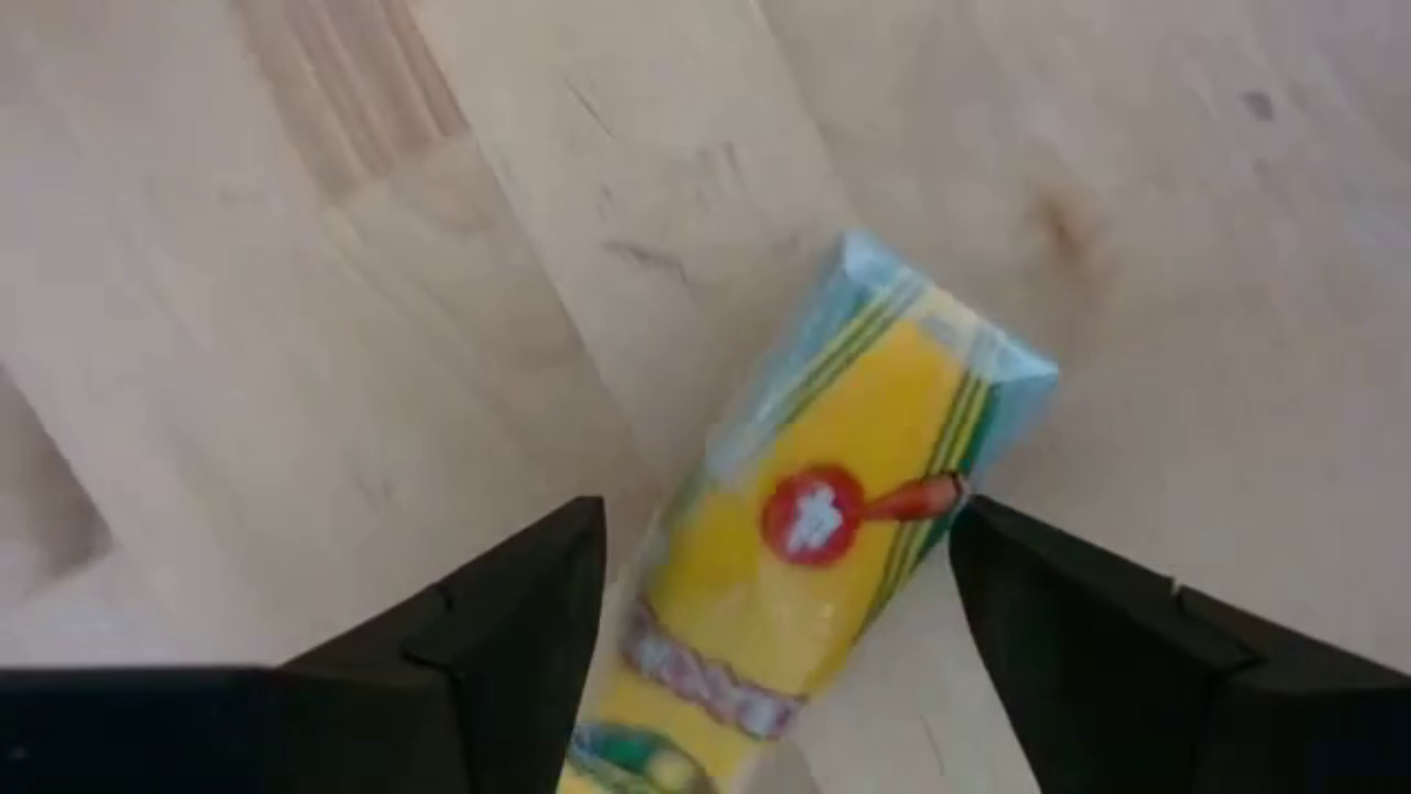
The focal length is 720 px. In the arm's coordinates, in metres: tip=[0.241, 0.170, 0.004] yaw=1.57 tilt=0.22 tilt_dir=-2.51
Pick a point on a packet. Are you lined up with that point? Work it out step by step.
Packet: at (827, 530)
Going straight down, the gripper lands at: (781, 521)
Gap right in the image ~ 0.006 m
Gap up in the image ~ 0.005 m
Image right, in the arm's axes = (cos(yaw), sin(yaw)) = (cos(1.57), sin(1.57)) = (0.001, 1.000)
Image up, in the arm's axes = (-sin(yaw), cos(yaw)) = (-1.000, 0.001)
Move = gap right * image right + gap up * image up = 0.006 * (0.001, 1.000) + 0.005 * (-1.000, 0.001) = (-0.005, 0.006) m
Goal = tip + move = (0.241, 0.170) + (-0.005, 0.006) = (0.236, 0.176) m
Distance to move = sqrt((-0.005)**2 + 0.006**2) = 0.008 m
Lined up (within 0.02 m)? 0.008 < 0.02, so yes
